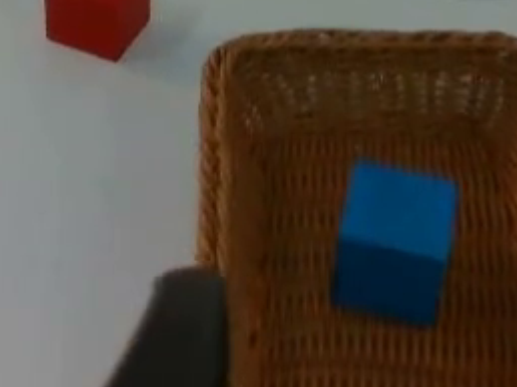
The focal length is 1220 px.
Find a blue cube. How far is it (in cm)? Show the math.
Location: (391, 243)
Endpoints: (380, 315), (409, 171)
Size in pixels = sqrt((409 - 380)^2 + (315 - 171)^2) = 147 px
Real size ≈ 6.9 cm
Distance = focal length * real size / size in pixels = 1220 * 6.9 / 147 = 57.3 cm
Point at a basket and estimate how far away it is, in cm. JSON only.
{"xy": [493, 359], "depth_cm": 57.1}
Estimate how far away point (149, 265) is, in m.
0.620
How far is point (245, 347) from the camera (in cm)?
55.2
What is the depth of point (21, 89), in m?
0.714
